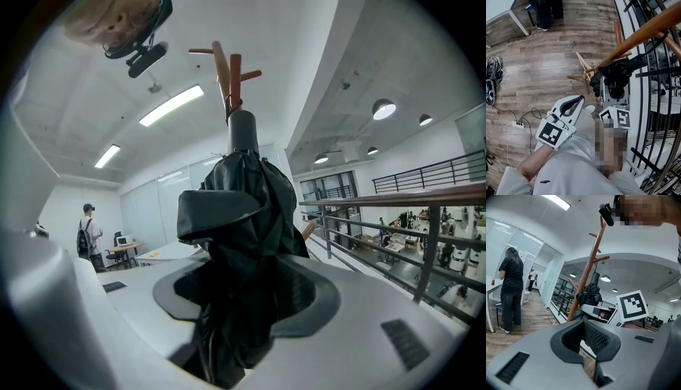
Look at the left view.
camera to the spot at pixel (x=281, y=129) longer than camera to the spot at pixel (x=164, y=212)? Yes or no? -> no
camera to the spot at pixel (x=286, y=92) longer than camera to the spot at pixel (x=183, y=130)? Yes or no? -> no
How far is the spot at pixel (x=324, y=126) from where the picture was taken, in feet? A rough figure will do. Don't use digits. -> nine feet
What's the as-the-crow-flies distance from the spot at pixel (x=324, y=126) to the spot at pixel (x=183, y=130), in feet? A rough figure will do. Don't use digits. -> thirteen feet
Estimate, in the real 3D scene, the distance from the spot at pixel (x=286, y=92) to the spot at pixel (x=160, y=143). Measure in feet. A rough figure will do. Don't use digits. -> eleven feet
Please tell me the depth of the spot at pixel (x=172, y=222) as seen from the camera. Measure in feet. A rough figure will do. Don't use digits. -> nine feet
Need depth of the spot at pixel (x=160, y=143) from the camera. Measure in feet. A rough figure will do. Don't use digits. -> nine feet
